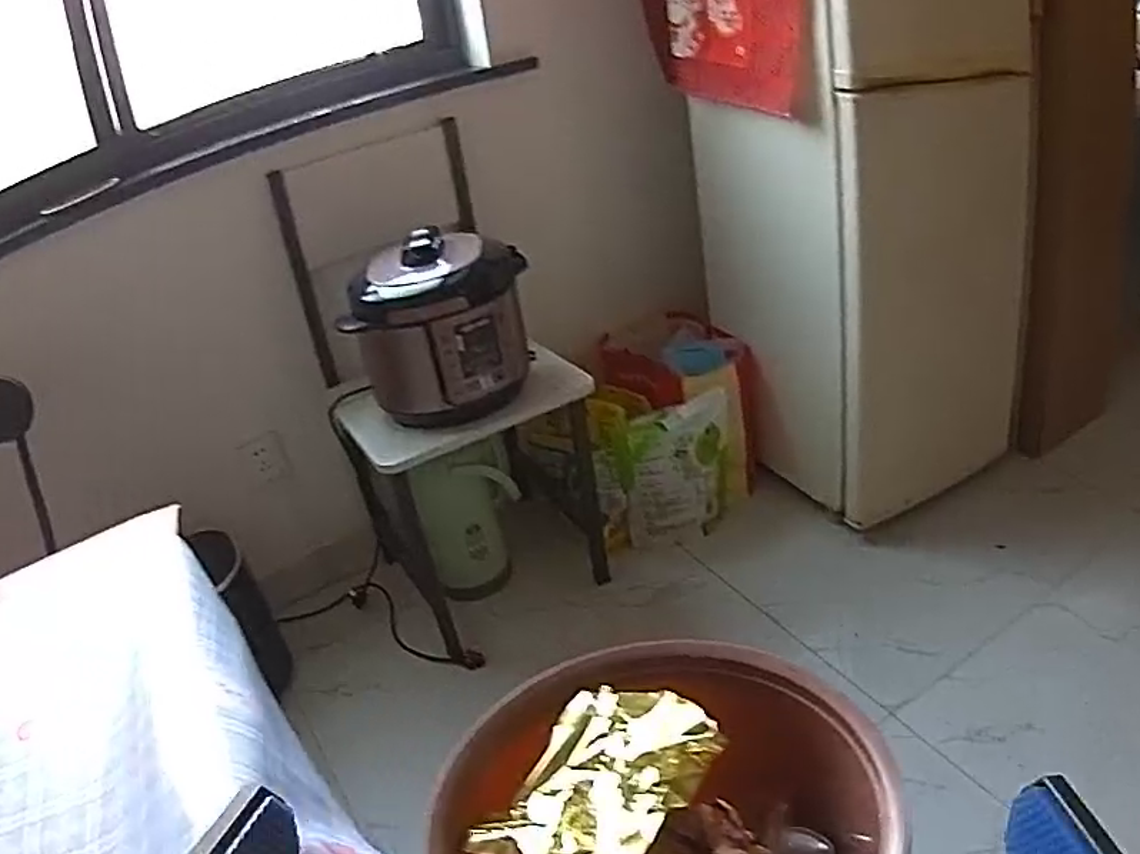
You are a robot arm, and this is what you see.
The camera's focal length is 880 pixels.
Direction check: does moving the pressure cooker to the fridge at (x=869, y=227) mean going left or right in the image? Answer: right
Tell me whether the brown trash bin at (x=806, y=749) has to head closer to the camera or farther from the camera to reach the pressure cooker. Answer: farther
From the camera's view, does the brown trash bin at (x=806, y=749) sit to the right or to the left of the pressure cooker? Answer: right
